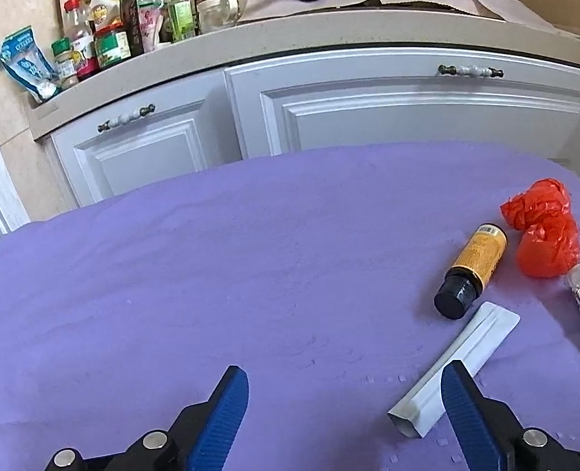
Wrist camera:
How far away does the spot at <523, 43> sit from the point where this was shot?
Maybe 454 millimetres.
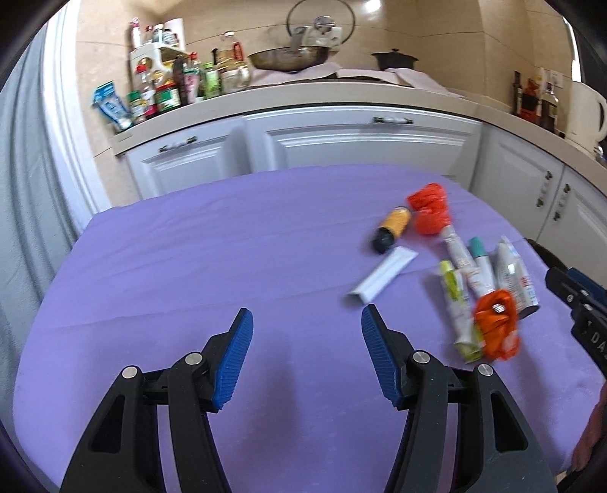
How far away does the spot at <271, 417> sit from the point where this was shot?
Maybe 121 millimetres.
